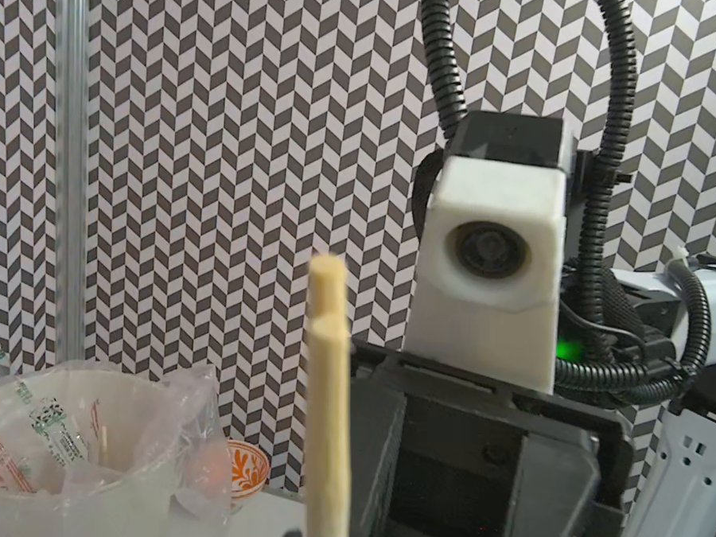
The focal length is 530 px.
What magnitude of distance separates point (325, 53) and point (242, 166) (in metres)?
0.184

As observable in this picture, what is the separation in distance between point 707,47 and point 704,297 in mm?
437

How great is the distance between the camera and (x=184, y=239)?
0.773 metres

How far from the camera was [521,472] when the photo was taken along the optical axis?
159 mm

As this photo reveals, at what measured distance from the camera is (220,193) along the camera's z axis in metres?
0.749

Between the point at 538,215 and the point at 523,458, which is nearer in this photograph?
the point at 538,215

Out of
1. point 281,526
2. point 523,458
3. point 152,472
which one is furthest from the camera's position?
point 281,526

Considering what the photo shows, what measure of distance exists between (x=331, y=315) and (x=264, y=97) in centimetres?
69.8

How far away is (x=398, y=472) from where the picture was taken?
0.196 meters

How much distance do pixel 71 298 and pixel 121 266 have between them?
9.6 cm

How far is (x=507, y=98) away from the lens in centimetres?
66.8

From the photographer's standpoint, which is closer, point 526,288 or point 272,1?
point 526,288

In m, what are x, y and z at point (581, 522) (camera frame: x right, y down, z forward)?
(0.058, 0.063, 0.154)

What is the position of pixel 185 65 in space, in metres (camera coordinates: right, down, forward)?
(-0.238, -0.263, 0.709)

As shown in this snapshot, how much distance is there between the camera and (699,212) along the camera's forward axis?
0.674 m

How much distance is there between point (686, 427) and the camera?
1.576ft

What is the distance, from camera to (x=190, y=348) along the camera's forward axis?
814 mm

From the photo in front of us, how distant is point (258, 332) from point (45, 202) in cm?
36.1

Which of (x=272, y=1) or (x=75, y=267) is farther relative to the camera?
(x=75, y=267)

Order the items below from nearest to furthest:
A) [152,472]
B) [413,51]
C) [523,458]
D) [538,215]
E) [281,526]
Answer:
[538,215] → [523,458] → [152,472] → [413,51] → [281,526]

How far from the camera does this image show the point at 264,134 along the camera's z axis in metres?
0.722

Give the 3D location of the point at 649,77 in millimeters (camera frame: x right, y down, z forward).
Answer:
(327, -206, 645)

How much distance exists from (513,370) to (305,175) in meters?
0.576
